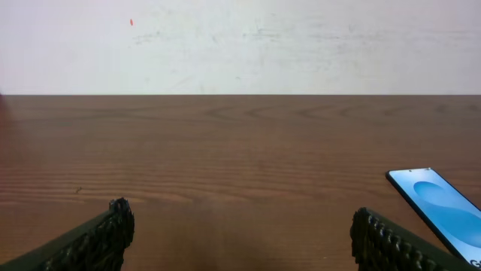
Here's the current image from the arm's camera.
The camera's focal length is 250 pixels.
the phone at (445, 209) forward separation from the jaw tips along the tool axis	160 millimeters.
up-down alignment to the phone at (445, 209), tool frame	Down 143 millimeters.
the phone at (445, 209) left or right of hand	Right.
